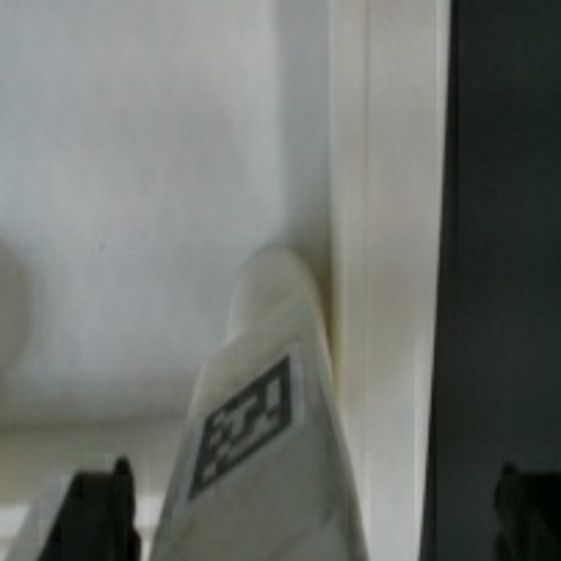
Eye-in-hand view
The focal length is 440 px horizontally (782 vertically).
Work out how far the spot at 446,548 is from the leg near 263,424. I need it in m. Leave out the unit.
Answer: 0.125
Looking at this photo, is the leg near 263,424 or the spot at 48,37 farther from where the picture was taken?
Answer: spot at 48,37
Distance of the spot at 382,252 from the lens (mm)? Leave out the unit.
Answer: 118
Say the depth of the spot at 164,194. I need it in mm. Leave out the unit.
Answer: 138
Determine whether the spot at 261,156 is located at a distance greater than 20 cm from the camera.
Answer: Nope
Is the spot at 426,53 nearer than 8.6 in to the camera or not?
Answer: Yep
